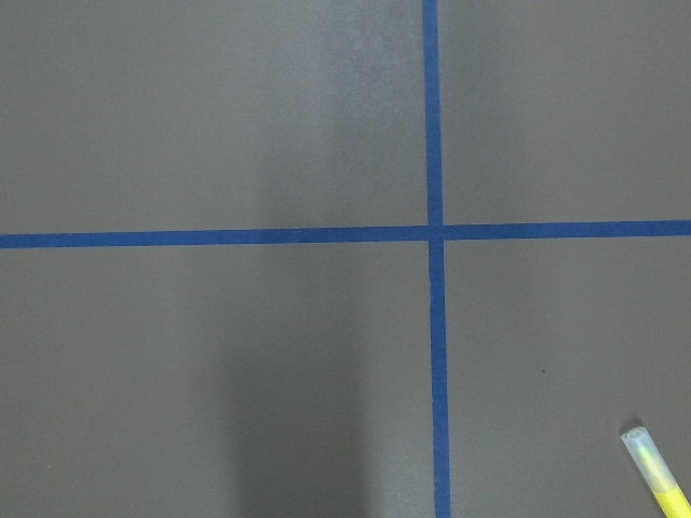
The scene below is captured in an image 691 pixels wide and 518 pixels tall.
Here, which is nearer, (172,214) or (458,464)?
(458,464)

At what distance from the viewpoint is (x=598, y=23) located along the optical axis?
33.2 cm

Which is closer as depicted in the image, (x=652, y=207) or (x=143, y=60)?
(x=652, y=207)

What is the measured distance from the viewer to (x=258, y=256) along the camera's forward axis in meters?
0.341

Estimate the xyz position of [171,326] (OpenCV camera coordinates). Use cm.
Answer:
(-12.0, 4.8, 34.3)

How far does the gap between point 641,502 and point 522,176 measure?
0.721 feet

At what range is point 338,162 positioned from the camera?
0.341 metres

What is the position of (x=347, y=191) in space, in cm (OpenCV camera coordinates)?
(0.1, -4.5, 33.9)

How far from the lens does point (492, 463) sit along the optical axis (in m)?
0.319

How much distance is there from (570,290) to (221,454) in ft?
0.836

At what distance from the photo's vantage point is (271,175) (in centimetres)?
34.4

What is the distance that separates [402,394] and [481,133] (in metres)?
0.182

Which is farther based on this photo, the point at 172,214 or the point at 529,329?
the point at 172,214

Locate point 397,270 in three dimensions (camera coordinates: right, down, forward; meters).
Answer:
(0.035, 0.009, 0.333)

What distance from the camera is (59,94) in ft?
1.186

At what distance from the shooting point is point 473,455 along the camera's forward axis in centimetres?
32.1

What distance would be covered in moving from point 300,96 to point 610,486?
0.326m

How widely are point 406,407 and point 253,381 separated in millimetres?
104

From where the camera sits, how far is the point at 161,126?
0.353m

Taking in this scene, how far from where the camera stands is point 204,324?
341mm

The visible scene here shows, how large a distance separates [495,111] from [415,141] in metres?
0.057
